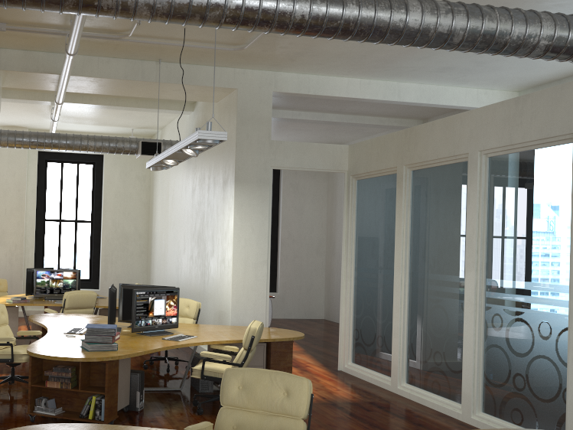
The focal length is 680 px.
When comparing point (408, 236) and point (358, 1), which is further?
point (408, 236)

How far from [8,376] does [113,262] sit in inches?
330

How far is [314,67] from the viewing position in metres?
10.1

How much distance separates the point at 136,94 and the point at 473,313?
19.0ft

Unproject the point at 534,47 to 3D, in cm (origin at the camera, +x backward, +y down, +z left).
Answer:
(-561, -126, -183)

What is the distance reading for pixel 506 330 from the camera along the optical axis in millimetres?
7408

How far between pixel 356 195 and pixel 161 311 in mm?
3789

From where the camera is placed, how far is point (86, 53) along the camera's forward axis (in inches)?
360

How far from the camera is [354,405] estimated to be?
826cm

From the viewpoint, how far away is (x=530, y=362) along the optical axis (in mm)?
7082

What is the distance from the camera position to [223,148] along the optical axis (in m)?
10.6

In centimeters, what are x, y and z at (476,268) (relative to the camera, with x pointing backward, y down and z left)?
(-780, 59, -200)

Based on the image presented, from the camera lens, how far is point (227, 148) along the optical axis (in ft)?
34.1

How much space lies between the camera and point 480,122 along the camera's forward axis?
785cm

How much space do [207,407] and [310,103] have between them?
6652 mm

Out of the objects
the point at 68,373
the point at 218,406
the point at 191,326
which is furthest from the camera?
the point at 191,326

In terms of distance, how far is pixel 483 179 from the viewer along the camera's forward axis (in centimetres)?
781

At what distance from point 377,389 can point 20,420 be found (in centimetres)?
480

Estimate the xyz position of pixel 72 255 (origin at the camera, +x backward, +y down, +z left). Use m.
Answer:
(-23.18, 1.42, 7.55)

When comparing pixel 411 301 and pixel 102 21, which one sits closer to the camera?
pixel 102 21

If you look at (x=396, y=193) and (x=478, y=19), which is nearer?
(x=478, y=19)

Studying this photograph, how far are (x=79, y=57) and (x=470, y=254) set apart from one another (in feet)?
18.5

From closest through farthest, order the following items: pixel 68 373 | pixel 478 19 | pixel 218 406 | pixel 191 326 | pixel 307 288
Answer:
pixel 478 19 → pixel 68 373 → pixel 218 406 → pixel 191 326 → pixel 307 288
